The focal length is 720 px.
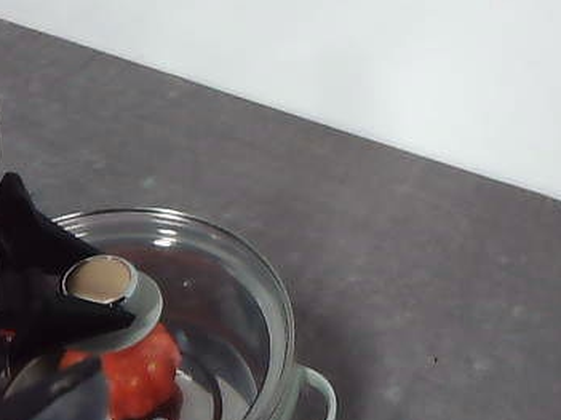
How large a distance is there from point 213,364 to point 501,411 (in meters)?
0.253

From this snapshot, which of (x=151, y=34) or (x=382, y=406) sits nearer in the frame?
(x=382, y=406)

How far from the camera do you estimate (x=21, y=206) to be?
0.448 metres

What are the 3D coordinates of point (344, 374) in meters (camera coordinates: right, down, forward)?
(0.057, 0.148, 0.639)

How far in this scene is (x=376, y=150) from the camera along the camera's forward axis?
0.888m

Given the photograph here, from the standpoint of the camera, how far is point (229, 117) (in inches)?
36.54

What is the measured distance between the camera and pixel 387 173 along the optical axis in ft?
2.807

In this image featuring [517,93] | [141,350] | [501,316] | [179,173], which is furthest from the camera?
[179,173]

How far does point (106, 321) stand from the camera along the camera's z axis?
17.74 inches

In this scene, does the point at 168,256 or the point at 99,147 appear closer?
the point at 168,256

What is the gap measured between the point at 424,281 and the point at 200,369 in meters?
0.253

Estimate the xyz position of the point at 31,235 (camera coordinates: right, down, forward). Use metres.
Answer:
(-0.148, 0.016, 0.451)

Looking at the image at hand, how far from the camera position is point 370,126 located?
35.31 inches

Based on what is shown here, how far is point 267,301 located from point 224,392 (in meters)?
0.094

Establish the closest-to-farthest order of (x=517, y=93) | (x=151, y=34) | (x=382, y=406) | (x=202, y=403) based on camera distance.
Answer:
(x=202, y=403), (x=382, y=406), (x=517, y=93), (x=151, y=34)

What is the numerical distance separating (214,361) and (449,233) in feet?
1.043

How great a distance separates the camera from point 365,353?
0.657 meters

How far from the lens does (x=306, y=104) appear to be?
0.923 meters

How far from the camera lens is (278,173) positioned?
847 mm

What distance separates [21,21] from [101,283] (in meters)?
0.730

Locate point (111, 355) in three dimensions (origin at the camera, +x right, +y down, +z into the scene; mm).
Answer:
(-109, 95, 480)

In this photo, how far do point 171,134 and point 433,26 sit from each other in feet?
1.103

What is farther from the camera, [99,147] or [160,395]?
[99,147]
